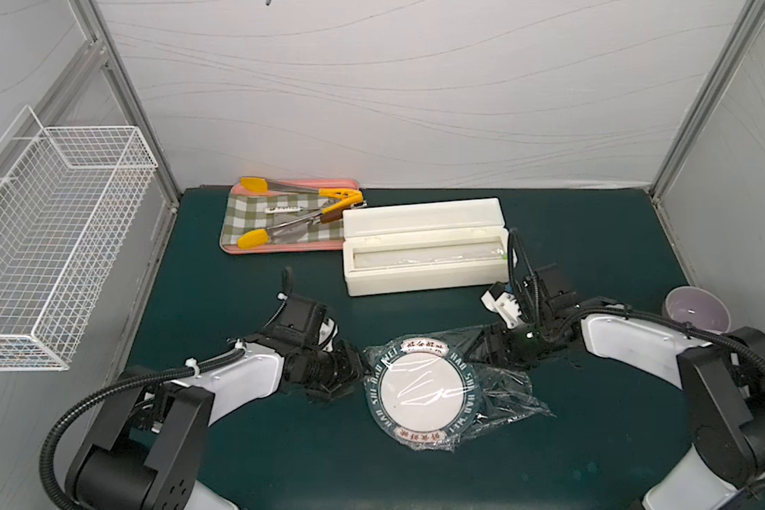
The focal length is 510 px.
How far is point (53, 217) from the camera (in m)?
0.750
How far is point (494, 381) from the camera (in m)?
0.924
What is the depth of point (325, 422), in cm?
86.7
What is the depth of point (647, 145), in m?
1.183
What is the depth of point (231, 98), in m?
1.043
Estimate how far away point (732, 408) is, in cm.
47.6
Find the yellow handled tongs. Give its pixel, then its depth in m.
(332, 203), 1.164 m
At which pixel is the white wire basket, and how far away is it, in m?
(5, 279), 0.680 m
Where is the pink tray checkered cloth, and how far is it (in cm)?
(286, 217), 116.3 cm
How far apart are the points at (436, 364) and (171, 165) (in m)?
0.764
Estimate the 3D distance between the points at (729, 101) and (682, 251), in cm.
34.1
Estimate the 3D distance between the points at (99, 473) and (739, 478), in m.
0.576
